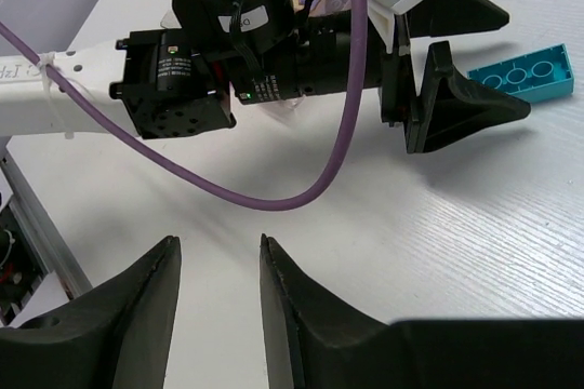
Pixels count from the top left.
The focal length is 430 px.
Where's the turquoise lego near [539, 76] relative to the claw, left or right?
Right
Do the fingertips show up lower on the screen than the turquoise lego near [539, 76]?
Yes
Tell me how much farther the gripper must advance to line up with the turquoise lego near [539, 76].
Approx. 18.3 cm
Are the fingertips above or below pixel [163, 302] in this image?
Above
